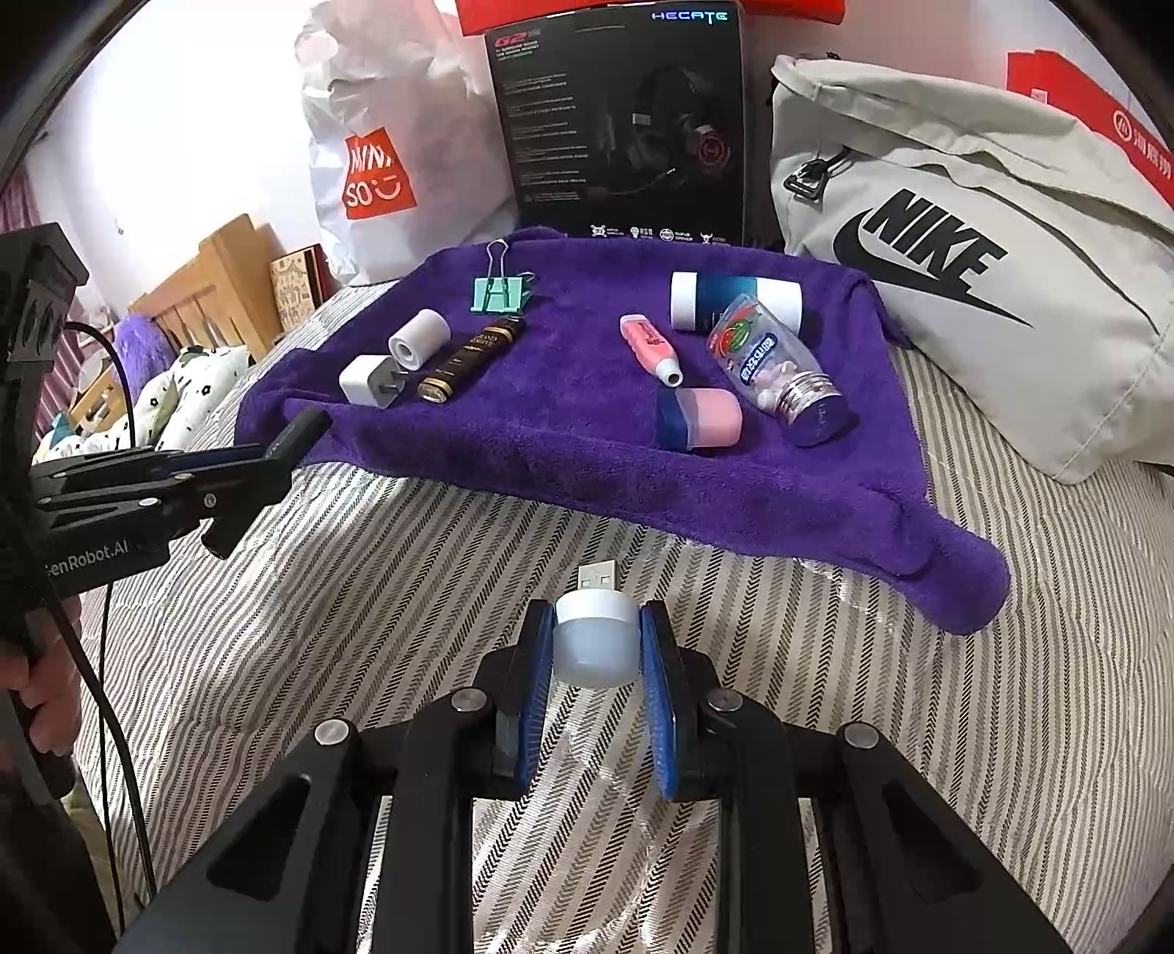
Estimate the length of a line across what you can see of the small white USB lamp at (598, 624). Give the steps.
Physical size ≈ 2.1 cm
Endpoints: (556, 624), (638, 624)
Apparent size = 638 − 556 = 82 px
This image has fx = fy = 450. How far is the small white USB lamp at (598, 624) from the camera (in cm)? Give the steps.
Distance from the camera = focal length × physical size ÷ apparent size = 450 × 2.1 ÷ 82 = 11.5 cm
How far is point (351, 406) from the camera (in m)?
0.195
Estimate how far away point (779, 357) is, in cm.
18.0
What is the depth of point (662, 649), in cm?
9.5
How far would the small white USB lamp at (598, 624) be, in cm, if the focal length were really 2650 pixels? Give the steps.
Distance from the camera = focal length × physical size ÷ apparent size = 2650 × 2.1 ÷ 82 = 67.9 cm
